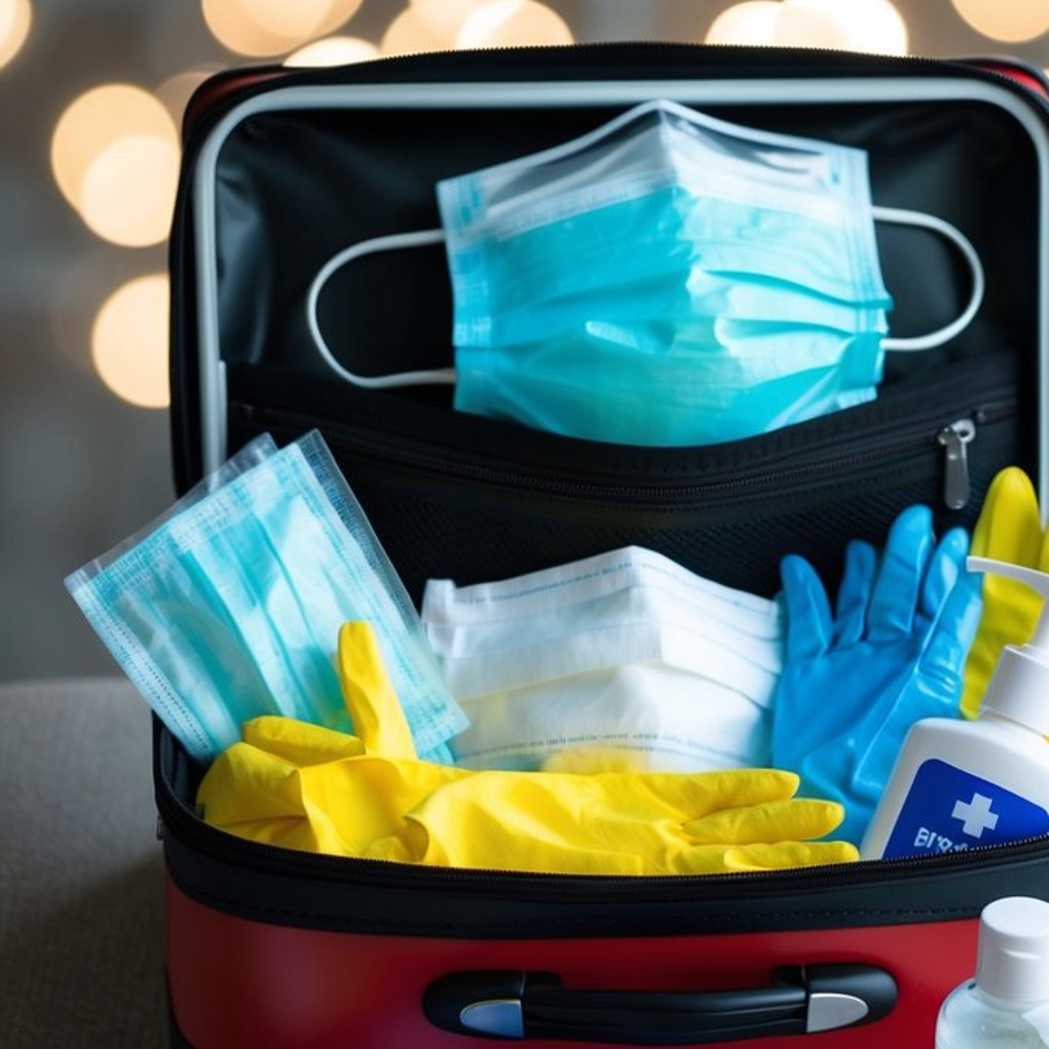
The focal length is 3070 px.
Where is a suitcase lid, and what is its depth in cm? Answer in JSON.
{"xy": [522, 103], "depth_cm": 126.4}
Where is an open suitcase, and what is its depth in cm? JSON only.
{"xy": [546, 501], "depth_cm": 126.9}
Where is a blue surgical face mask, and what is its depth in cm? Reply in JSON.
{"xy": [663, 282], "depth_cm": 127.7}
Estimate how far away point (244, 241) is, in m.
1.292
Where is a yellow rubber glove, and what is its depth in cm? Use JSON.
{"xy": [496, 803], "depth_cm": 113.3}
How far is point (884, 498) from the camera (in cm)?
129.0
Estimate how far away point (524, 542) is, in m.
1.277
